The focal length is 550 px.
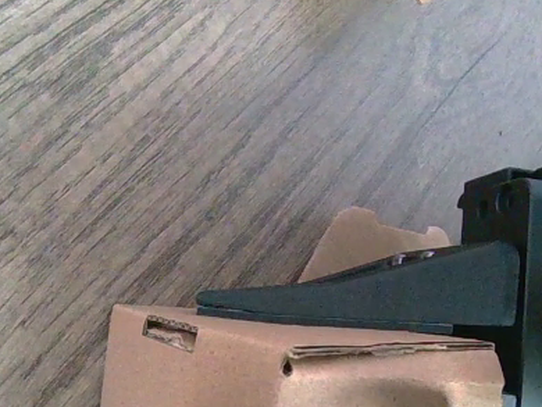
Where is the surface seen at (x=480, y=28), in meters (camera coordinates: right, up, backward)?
(0.096, 0.080, -0.248)

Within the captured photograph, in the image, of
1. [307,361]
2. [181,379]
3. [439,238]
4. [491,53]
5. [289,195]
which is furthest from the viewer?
[491,53]

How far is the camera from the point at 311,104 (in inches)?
7.74

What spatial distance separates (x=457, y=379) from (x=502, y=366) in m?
0.037

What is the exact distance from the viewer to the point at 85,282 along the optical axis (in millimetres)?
153

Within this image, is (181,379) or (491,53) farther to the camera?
(491,53)

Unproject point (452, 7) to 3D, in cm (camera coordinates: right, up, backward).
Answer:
(8.0, 8.6, -23.9)

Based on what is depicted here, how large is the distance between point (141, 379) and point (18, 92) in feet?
0.265

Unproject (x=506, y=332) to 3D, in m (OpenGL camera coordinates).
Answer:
(0.056, -0.031, -0.124)

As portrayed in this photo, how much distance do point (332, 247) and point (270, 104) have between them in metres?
0.055

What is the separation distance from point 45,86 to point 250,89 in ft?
0.206

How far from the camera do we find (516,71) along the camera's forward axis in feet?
0.857

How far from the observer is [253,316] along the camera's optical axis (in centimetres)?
12.9

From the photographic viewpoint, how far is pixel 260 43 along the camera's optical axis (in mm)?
187

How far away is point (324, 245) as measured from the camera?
0.195m

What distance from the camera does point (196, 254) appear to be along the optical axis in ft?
0.558

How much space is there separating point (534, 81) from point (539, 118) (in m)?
0.019

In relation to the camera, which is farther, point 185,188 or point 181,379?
point 185,188

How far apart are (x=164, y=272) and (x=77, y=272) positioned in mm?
25

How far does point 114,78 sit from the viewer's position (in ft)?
0.530

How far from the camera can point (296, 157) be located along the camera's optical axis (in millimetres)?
192

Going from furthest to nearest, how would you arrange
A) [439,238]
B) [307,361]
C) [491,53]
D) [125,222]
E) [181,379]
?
[491,53] → [439,238] → [125,222] → [181,379] → [307,361]

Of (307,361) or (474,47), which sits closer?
(307,361)
